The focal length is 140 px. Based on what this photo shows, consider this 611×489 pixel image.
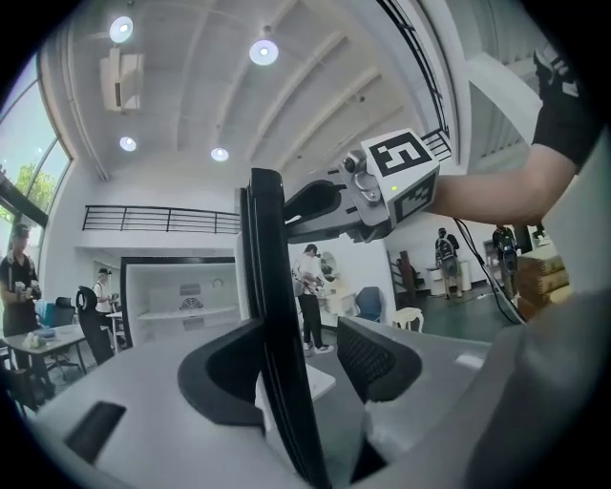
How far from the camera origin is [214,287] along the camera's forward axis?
0.54 m

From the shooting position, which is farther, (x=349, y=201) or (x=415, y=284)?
(x=415, y=284)

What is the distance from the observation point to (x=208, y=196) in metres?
4.43

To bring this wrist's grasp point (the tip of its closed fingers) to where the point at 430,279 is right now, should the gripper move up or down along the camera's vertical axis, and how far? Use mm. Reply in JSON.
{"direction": "down", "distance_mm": 936}

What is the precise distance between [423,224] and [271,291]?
511.0 cm

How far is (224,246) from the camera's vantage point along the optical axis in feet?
14.64

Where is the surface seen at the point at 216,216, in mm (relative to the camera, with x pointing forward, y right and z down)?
(4476, -3043, -1005)

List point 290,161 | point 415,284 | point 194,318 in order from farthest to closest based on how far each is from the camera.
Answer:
point 290,161, point 415,284, point 194,318

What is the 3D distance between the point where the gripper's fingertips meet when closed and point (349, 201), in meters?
0.12

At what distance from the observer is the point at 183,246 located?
12.074 ft

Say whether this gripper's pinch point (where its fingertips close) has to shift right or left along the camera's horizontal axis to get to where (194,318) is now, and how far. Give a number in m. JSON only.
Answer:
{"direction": "left", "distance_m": 0.461}

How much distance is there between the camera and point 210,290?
0.53 m

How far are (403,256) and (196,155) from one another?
24.781 feet

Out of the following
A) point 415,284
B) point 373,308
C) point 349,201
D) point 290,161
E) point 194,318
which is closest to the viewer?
point 349,201

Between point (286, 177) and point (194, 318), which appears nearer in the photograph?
point (194, 318)

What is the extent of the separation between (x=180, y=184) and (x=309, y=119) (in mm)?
5010

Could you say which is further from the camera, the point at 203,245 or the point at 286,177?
the point at 286,177

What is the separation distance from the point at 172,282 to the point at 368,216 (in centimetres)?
68.4

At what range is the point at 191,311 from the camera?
470 mm

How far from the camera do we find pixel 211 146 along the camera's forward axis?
13.630ft

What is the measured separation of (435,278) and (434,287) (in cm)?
24.8

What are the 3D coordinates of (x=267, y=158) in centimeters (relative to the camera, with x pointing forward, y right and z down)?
(545.2, -155.3, -369.0)

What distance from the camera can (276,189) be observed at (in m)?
0.11

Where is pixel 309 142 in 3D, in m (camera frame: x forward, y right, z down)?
(4.967, 0.201, -4.034)

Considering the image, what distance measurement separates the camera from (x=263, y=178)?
11.4cm

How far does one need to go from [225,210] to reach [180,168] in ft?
7.60

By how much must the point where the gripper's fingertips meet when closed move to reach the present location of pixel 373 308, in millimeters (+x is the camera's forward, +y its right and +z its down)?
(1794, 1004, 866)
